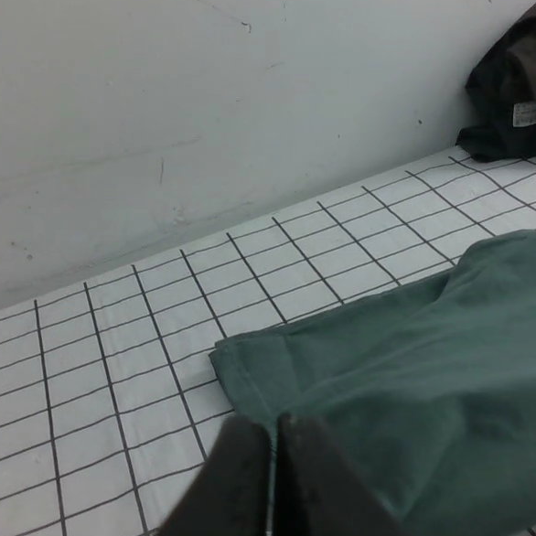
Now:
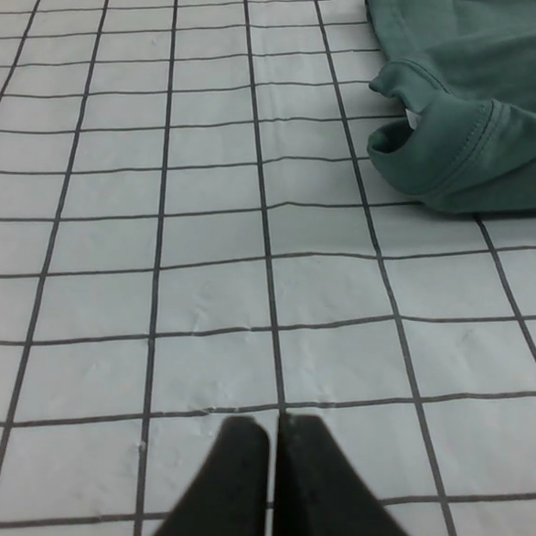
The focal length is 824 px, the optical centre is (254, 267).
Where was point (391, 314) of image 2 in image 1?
out of view
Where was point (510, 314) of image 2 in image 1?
out of view
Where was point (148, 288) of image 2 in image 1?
out of view
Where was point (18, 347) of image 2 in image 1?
out of view
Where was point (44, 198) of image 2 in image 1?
out of view
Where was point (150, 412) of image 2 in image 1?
out of view
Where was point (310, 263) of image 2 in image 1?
out of view
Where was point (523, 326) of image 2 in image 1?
out of view
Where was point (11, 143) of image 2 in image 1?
out of view
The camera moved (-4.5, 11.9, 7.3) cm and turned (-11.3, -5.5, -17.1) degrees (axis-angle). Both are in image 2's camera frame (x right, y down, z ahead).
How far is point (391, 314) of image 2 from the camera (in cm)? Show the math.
In image 1: out of view, so can't triangulate
Estimated depth ≈ 32.2 cm
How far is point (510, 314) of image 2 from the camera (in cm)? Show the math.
In image 1: out of view, so can't triangulate
Estimated depth ≈ 32.1 cm
